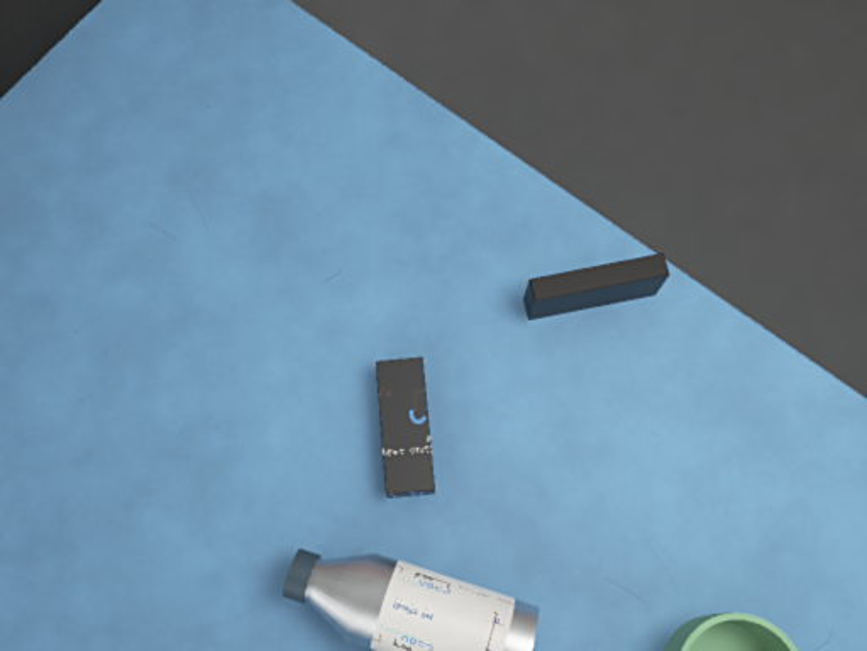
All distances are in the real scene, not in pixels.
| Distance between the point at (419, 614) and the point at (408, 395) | 5 inches |
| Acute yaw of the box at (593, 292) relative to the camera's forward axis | 78 deg |
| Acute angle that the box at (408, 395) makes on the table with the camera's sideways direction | 85 deg |
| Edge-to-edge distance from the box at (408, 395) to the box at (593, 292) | 3 inches |
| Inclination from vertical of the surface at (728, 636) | 90 deg |
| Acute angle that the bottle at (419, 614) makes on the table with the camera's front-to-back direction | 72 deg |
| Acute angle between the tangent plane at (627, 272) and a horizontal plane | 1 deg |
